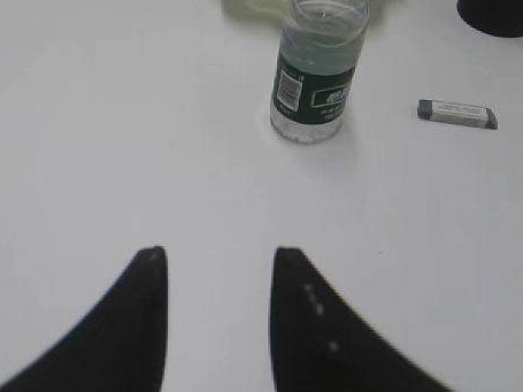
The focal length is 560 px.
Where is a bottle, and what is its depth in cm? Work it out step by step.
Pixel: (327, 18)
Edge pixels: (286, 21), (362, 40)
Size in the image = sqrt((362 - 286)^2 + (40 - 21)^2) = 78 px
Actual size ≈ 5.5 cm
Distance from the camera = focal length * actual size / size in the image = 560 * 5.5 / 78 = 39.5 cm
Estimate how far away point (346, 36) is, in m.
0.382
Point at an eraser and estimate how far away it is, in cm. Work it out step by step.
Pixel: (431, 110)
Edge pixels: (417, 108), (497, 119)
Size in the image = sqrt((497 - 417)^2 + (119 - 108)^2) = 81 px
Actual size ≈ 6.4 cm
Distance from the camera = focal length * actual size / size in the image = 560 * 6.4 / 81 = 44.2 cm
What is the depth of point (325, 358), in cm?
7.8
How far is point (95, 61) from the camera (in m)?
0.520
